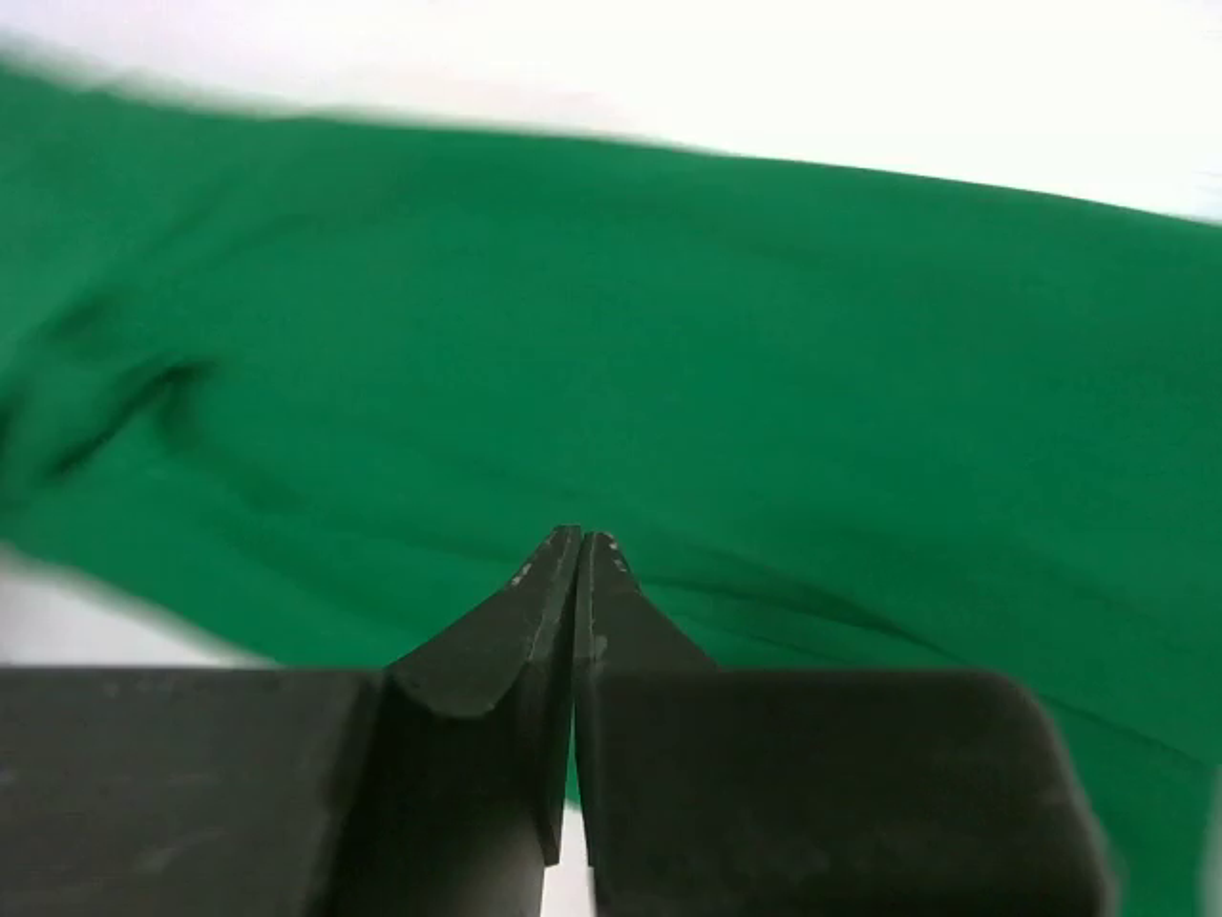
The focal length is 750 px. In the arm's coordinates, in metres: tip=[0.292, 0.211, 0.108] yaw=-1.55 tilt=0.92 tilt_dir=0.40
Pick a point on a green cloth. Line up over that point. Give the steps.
Green cloth: at (667, 327)
Spot straight below the gripper: (719, 511)
Offset right in the picture: about -0.018 m
Offset up in the picture: about 0.056 m
Picture right, in the arm's axes = (cos(yaw), sin(yaw)) = (cos(-1.55), sin(-1.55)) = (0.021, -1.000)
Picture up, in the arm's axes = (-sin(yaw), cos(yaw)) = (1.000, 0.021)
Move = offset right * picture right + offset up * picture up = -0.018 * (0.021, -1.000) + 0.056 * (1.000, 0.021) = (0.056, 0.019) m
New position = tip + move = (0.292, 0.211) + (0.056, 0.019) = (0.348, 0.230) m
Length of the move = sqrt(0.056^2 + 0.019^2) = 0.059 m
Lined up already (within 0.02 m)? 0.059 >= 0.02, so no
